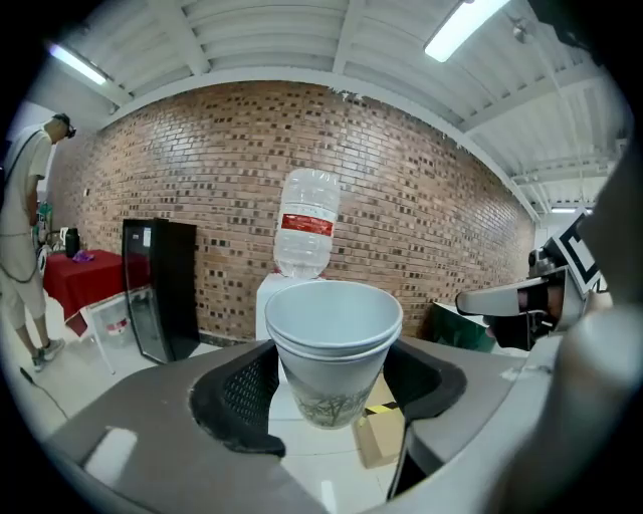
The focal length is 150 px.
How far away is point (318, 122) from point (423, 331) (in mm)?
2154

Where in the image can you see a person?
[25,252]

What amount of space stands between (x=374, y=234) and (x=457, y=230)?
989mm

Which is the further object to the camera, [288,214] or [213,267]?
[213,267]

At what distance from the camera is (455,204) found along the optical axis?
1192mm

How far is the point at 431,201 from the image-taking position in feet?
3.760

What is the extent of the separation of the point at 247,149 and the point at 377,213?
1083mm

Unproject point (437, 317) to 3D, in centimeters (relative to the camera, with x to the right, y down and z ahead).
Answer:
(99.3, 51.6, 109.2)

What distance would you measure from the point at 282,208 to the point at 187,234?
2.689 ft

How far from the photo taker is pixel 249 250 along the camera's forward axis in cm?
101.1

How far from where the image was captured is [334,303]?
0.364 feet

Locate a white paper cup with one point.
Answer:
(334, 342)

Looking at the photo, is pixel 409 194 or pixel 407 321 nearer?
pixel 409 194

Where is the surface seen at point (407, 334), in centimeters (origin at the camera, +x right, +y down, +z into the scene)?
(83.2, 75.9, 130.4)

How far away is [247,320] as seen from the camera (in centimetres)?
107.5

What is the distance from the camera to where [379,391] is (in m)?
0.684

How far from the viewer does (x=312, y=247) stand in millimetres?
546

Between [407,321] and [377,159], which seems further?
[407,321]

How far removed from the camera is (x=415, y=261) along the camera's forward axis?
1201 millimetres
